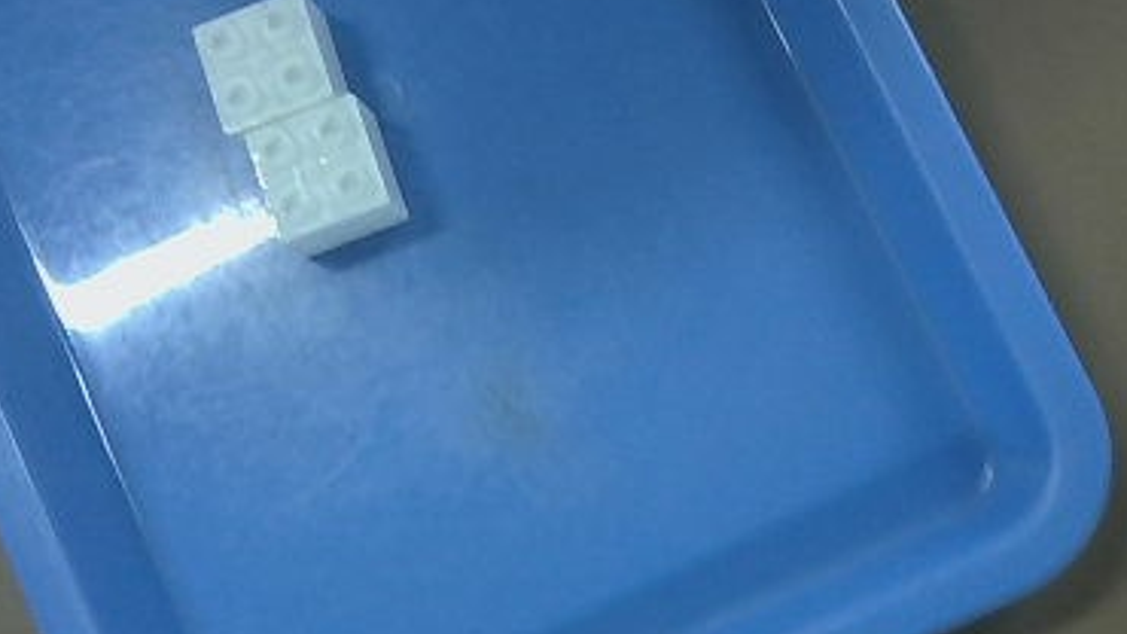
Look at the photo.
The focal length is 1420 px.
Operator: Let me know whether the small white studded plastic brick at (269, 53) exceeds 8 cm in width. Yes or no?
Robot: no
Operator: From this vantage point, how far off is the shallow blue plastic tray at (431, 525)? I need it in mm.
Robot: In this image, the depth of the shallow blue plastic tray at (431, 525) is roughly 386 mm.
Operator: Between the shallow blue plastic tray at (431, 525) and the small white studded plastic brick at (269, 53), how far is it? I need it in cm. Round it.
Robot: The distance from the small white studded plastic brick at (269, 53) to the shallow blue plastic tray at (431, 525) is 13 cm.
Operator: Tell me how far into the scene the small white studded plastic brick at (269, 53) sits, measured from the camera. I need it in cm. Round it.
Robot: The distance from the camera to the small white studded plastic brick at (269, 53) is 38 cm.
